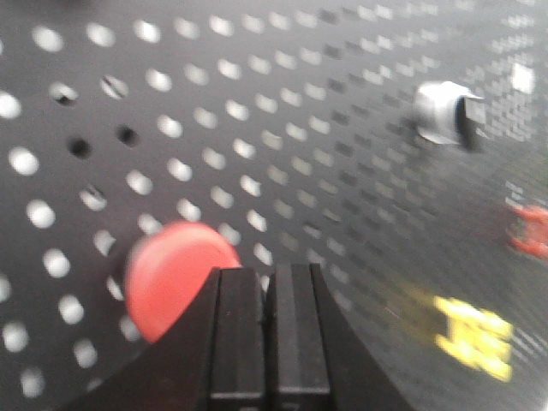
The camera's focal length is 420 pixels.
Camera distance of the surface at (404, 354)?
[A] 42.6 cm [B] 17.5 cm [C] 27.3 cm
[C]

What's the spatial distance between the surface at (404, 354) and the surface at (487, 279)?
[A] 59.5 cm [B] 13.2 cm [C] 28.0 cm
[B]

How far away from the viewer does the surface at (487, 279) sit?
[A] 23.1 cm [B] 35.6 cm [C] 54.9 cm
[B]

